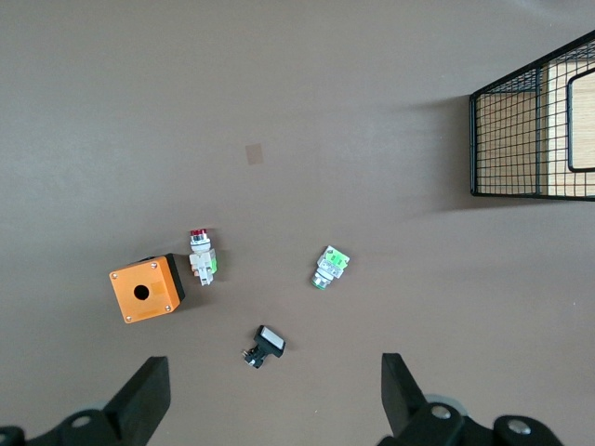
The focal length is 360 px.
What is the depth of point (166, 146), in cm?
54.4
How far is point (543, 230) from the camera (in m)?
0.58
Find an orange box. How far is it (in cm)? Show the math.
Pixel: (147, 285)
Edge pixels: (140, 261), (155, 315)
Size in pixels = √((155 - 140)² + (315 - 261)²) = 56 px
Physical size ≈ 7.9 cm
Depth = focal length × physical size / size in pixels = 360 × 7.9 / 56 = 50.8 cm
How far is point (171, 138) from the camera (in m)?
0.54
